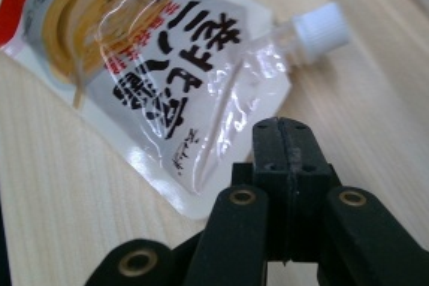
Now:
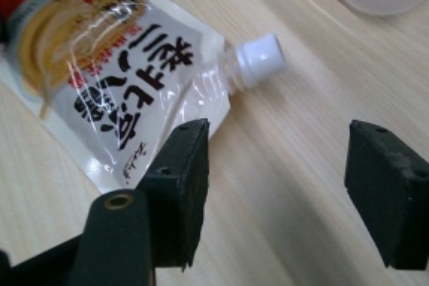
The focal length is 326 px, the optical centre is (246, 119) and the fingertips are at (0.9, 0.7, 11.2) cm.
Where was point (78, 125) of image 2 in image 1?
[118, 113]
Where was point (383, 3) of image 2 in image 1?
out of view
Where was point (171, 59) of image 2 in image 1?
[216, 37]
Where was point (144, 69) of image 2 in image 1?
[187, 50]
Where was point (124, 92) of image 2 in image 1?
[167, 75]
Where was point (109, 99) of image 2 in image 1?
[150, 84]
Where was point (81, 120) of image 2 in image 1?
[122, 108]
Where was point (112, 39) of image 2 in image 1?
[148, 20]
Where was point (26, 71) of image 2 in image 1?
[53, 56]
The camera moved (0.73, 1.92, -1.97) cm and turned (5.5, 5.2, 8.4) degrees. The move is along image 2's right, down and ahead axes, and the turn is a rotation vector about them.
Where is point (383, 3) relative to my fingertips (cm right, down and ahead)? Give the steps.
In image 1: out of view, so can't triangulate
Depth ~ 15.3 cm
Right of the camera = (x - centre x) * depth / focal length = (383 - 246) * 15.3 / 326 = 6.4 cm
Down from the camera = (y - centre y) * depth / focal length = (3 - 119) * 15.3 / 326 = -5.4 cm
Offset = (right, down, depth) - fingertips = (6.4, -5.4, 15.3) - (0.9, 0.7, 11.2) = (5.5, -6.1, 4.1) cm
Between the fingers? no
